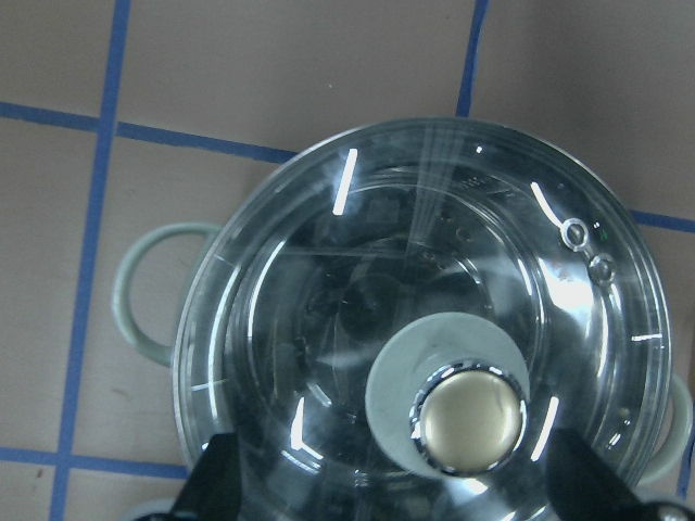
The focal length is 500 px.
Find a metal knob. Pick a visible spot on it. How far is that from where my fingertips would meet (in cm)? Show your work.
Where the fingertips would meet: pixel (389, 442), depth ≈ 16.0 cm
Metal knob: pixel (469, 418), depth ≈ 18.5 cm
Forward = object depth - fingertip depth = 18.5 - 16.0 = 2.5 cm
Right of the fingertips ≈ 3.1 cm
Down from the fingertips ≈ 0.0 cm
Straight-line distance = √(forward² + right² + down²) = √(2.5² + 3.1² + 0.0²) = 4.0 cm
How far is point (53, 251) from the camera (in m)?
0.347
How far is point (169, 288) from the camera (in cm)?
35.8
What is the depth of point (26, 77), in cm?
33.6
